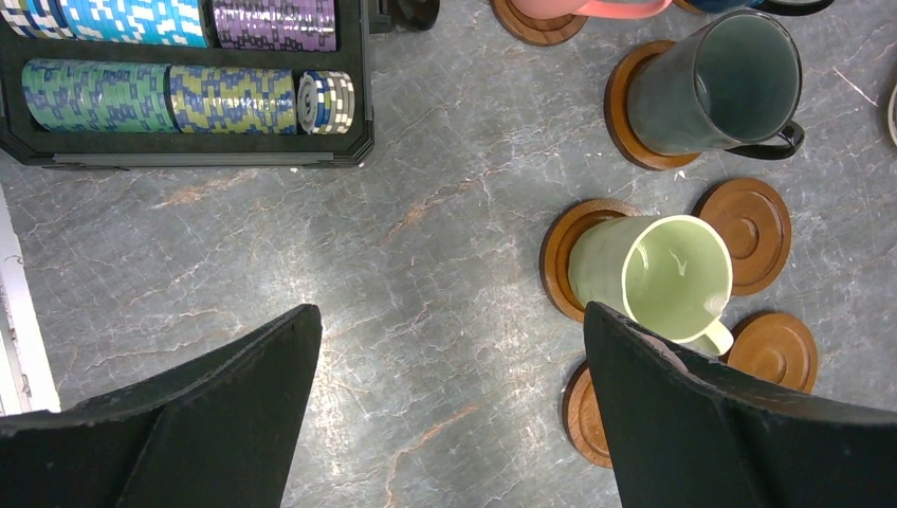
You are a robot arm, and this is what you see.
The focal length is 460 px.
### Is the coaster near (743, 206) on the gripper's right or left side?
right

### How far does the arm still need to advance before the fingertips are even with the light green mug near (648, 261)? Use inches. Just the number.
6.1

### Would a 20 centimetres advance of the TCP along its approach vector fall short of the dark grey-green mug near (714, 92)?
Yep

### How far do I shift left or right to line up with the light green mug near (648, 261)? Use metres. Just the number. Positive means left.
-0.164

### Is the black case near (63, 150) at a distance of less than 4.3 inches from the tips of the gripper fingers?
Nope

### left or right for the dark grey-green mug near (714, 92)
right

